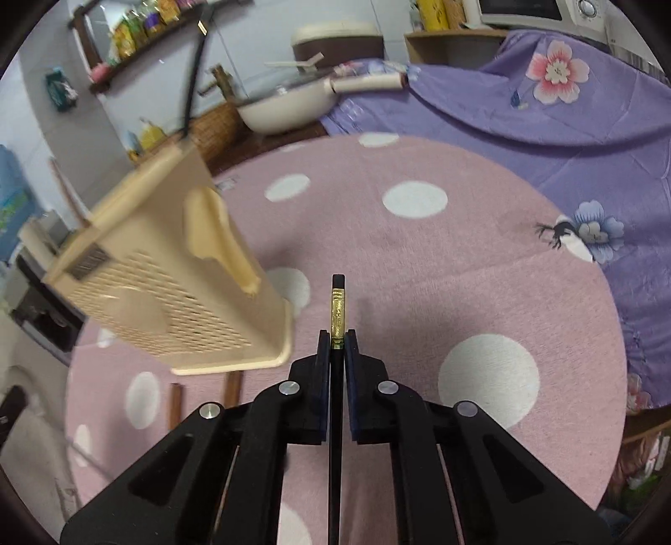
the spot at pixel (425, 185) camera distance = 276 mm
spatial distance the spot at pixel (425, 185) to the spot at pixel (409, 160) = 73 mm
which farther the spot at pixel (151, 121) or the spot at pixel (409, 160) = the spot at pixel (151, 121)
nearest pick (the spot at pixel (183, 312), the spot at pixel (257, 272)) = the spot at pixel (183, 312)
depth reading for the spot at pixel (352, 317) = 194 mm
